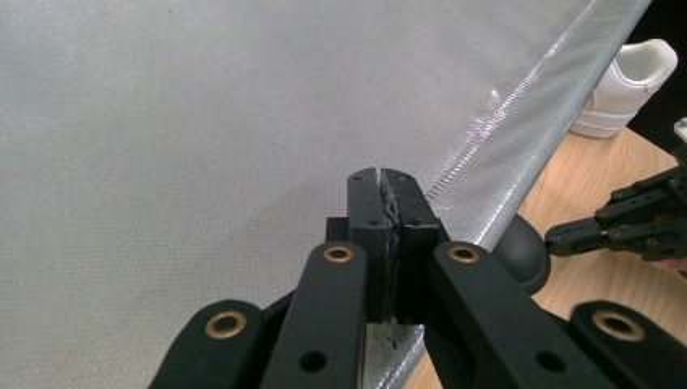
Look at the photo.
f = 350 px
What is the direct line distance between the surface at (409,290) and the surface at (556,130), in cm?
9.9 cm
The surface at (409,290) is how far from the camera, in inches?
3.3 in
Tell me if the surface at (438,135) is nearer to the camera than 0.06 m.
no
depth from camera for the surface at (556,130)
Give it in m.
0.137 m
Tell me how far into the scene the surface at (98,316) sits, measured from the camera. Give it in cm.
10.5 cm
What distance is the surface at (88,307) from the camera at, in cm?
10.6 cm
